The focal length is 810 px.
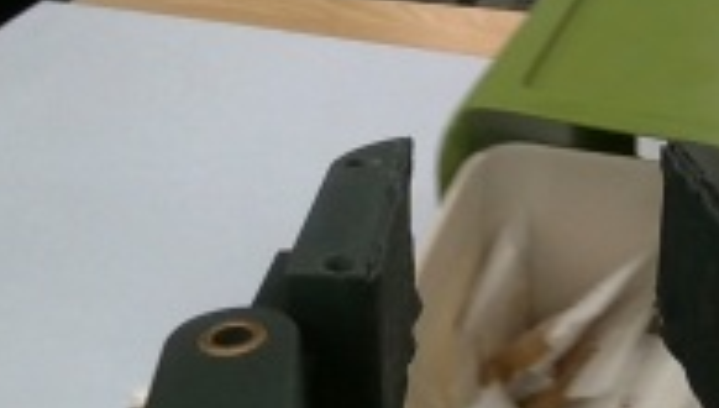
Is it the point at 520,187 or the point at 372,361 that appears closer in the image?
the point at 372,361

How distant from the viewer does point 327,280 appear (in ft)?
0.243

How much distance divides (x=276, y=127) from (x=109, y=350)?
0.483ft

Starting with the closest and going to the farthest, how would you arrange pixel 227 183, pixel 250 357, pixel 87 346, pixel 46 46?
pixel 250 357 < pixel 87 346 < pixel 227 183 < pixel 46 46

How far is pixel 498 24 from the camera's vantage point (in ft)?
1.670

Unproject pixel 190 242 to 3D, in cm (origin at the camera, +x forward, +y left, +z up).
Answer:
(38.6, 7.5, -1.7)

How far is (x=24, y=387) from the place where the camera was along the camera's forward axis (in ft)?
1.127

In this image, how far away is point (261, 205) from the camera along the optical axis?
1.297 feet

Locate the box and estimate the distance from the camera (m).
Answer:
(487, 198), 0.214 m

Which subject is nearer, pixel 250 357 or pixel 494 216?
pixel 250 357

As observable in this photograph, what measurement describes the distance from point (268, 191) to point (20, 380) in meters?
0.131

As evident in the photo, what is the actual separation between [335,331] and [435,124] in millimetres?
347

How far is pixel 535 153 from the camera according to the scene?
0.675 feet

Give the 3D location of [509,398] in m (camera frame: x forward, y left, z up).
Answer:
(0.209, -0.039, -0.050)

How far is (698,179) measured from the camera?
0.088 meters

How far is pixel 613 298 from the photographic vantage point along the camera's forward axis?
19.9 cm

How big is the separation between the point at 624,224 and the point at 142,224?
10.20 inches

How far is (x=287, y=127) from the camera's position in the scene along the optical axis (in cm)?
43.8
